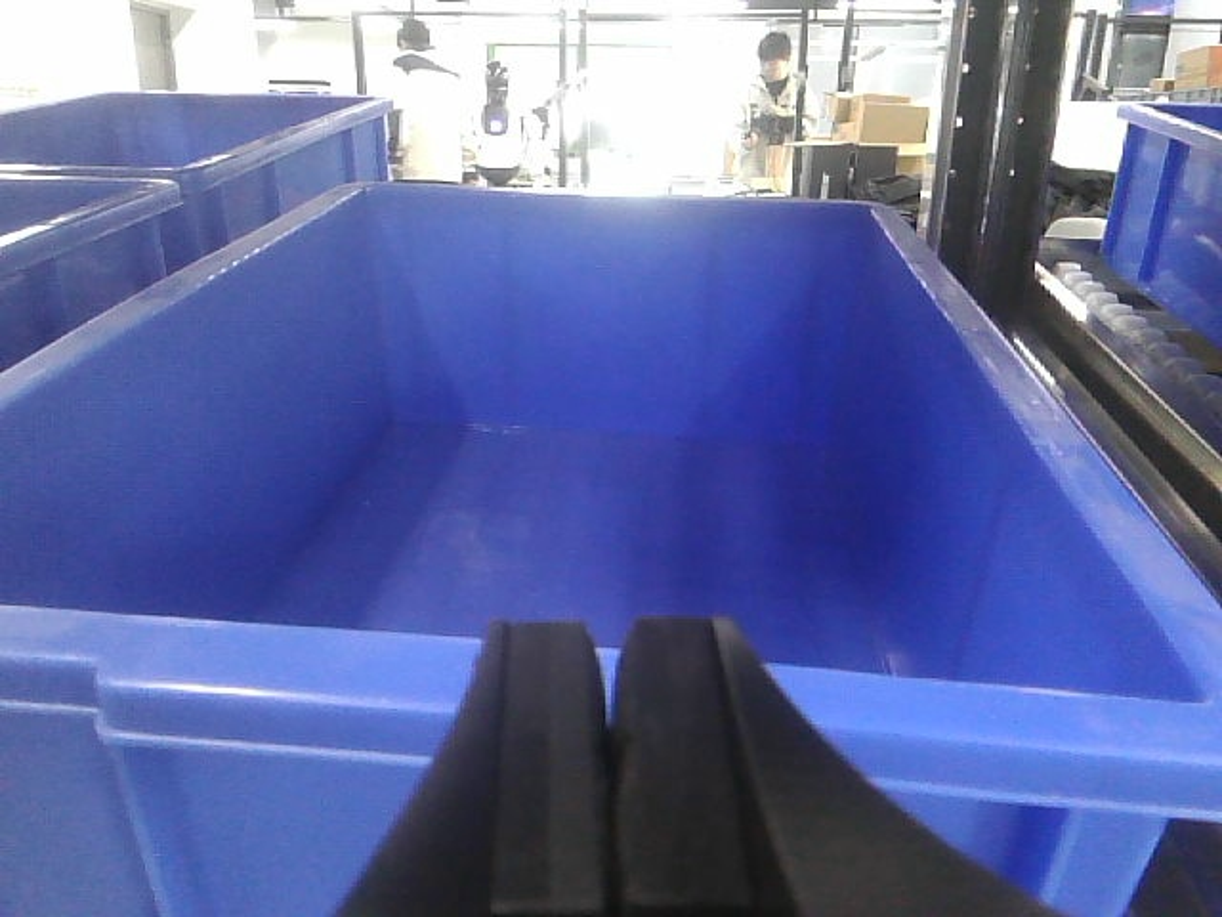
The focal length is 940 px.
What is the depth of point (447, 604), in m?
0.476
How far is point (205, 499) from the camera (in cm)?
42.0
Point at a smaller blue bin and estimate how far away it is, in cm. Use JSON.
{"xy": [1165, 224], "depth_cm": 90.8}
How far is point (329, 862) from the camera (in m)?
0.225
